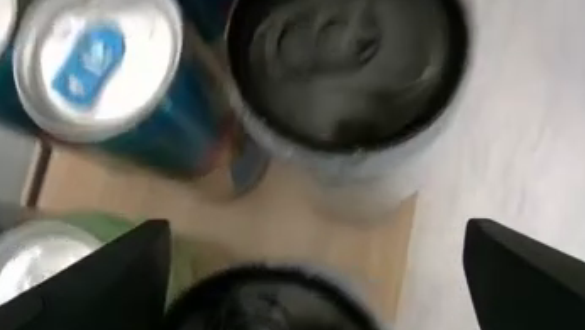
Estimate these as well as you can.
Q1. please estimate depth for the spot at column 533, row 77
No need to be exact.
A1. Roughly 12 inches

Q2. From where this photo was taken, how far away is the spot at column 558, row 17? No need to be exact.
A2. Roughly 12 inches

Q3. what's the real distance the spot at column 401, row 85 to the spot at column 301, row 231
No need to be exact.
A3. Roughly 6 inches

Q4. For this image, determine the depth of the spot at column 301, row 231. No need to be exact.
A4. Roughly 10 inches

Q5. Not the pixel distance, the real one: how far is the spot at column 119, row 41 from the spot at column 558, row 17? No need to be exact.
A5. Roughly 10 inches

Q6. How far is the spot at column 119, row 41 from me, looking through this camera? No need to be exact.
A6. Roughly 6 inches

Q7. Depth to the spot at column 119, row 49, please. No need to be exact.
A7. Roughly 6 inches

